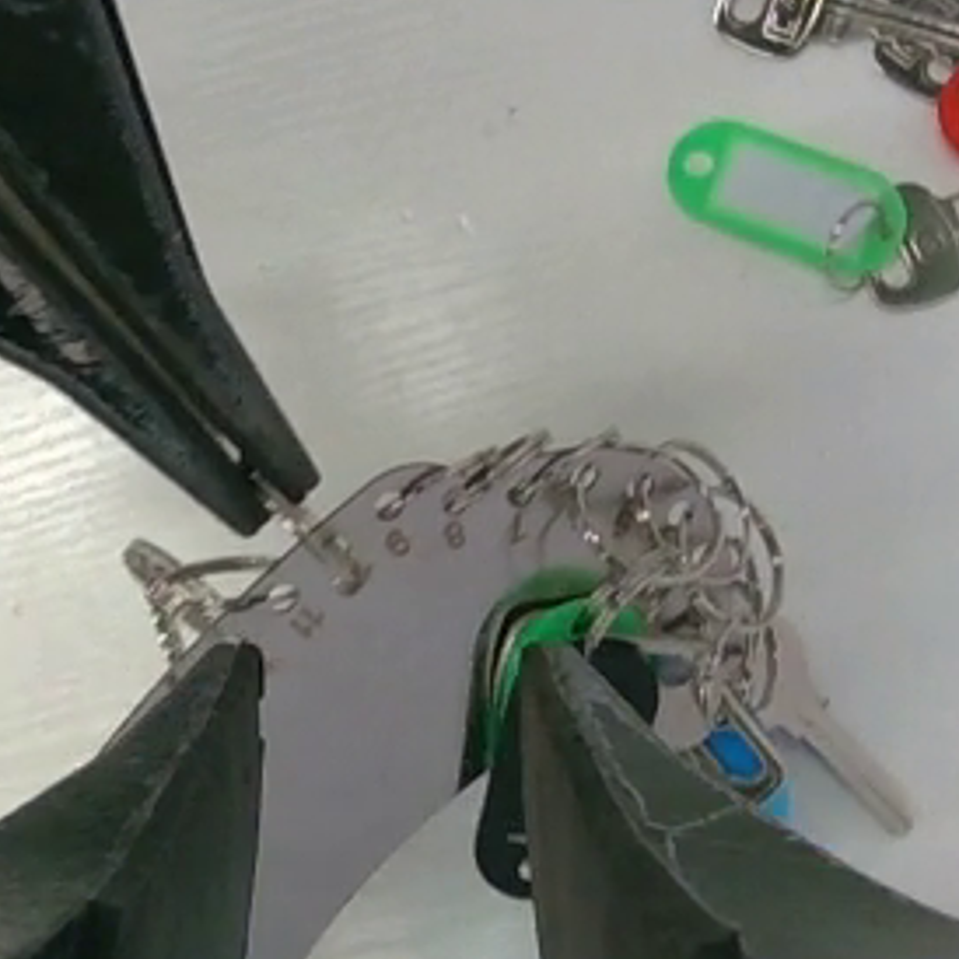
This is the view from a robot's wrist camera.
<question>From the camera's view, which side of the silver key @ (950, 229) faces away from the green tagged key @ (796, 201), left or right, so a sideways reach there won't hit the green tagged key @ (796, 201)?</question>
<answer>Right</answer>
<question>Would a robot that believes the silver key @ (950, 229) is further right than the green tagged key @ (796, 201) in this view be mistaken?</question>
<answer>No</answer>
